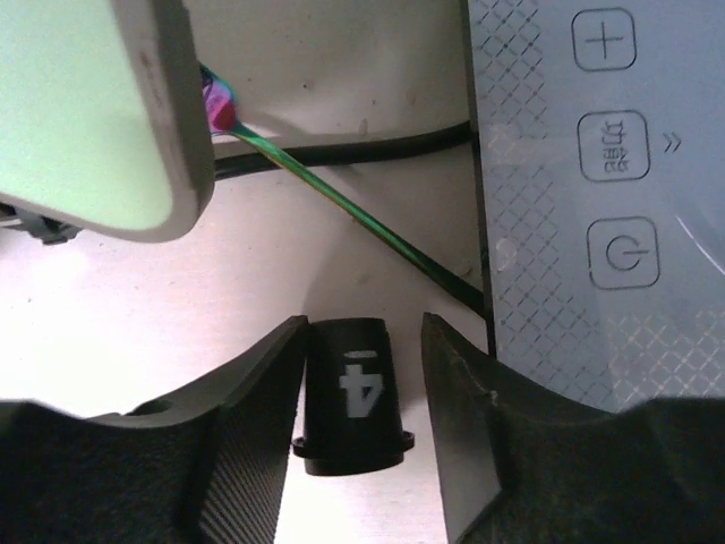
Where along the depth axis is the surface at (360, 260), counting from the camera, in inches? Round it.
around 6 inches
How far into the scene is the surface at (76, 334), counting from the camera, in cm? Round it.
around 15 centimetres
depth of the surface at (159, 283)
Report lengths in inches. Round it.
around 6 inches
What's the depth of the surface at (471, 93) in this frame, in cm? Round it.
around 11 centimetres
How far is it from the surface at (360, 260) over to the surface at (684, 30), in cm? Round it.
around 10 centimetres
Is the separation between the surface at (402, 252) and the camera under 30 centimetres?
yes
